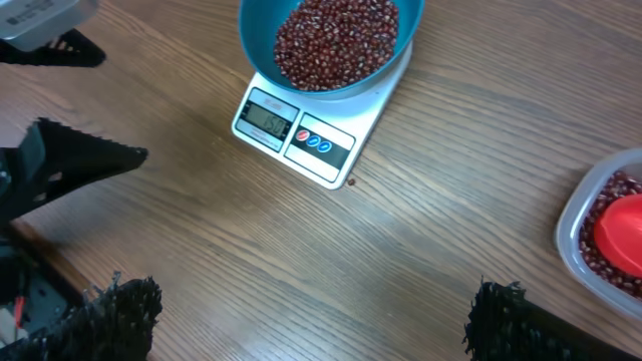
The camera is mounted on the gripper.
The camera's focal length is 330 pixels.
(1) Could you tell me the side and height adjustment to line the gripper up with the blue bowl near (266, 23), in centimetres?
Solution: Left by 5.6 cm, up by 7.8 cm.
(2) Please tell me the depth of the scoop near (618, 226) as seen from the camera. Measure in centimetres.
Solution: 25.0 cm.
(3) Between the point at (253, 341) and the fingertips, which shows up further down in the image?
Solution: The point at (253, 341).
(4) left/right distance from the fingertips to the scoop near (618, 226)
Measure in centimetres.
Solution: Right by 23.2 cm.
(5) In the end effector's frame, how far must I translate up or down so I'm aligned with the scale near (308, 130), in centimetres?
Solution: Down by 3.1 cm.
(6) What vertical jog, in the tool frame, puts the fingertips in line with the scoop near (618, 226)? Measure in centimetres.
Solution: Down by 6.6 cm.
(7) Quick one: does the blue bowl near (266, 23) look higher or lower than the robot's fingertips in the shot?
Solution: Higher.
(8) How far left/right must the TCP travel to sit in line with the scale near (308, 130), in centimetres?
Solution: Left by 1.3 cm.
